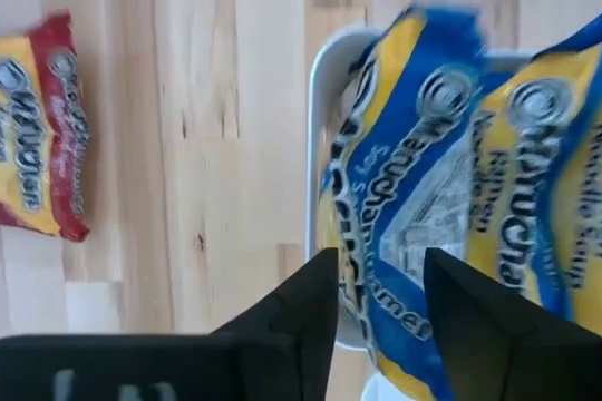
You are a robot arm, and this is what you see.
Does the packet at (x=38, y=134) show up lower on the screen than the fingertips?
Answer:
Nope
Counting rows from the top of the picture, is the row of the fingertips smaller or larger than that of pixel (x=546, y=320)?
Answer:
Smaller
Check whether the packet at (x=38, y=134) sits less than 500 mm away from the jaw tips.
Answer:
Yep
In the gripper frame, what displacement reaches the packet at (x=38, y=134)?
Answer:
Left 194 mm, then up 20 mm, then forward 113 mm
